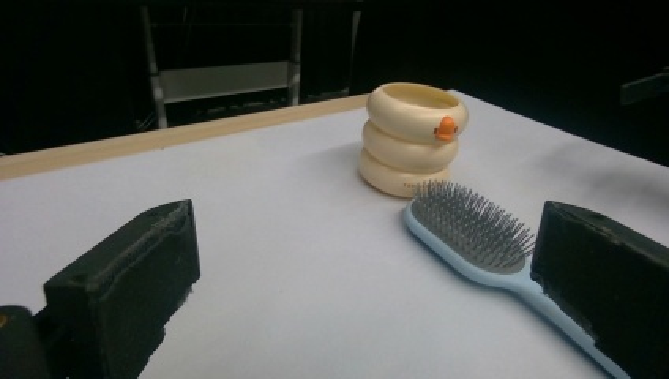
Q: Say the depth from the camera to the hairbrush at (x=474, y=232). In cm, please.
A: approximately 28.5 centimeters
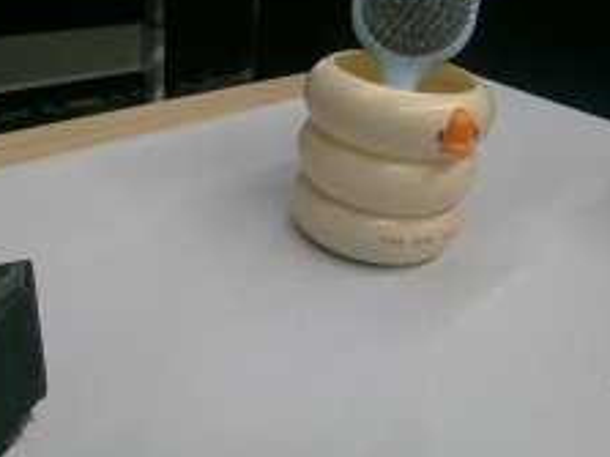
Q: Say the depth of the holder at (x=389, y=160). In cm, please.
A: approximately 30.3 centimeters
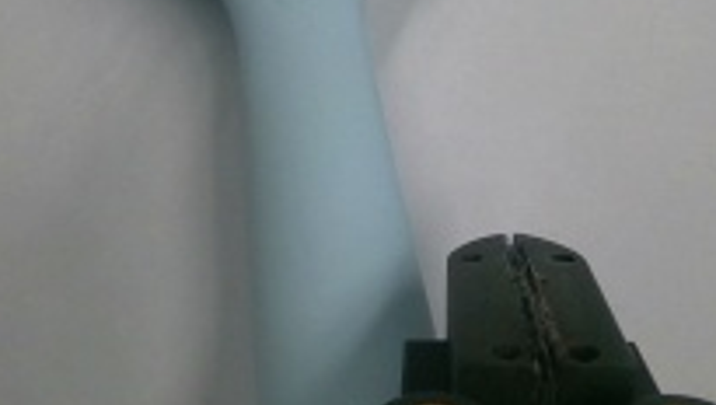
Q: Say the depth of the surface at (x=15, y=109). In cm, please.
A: approximately 13.0 centimeters
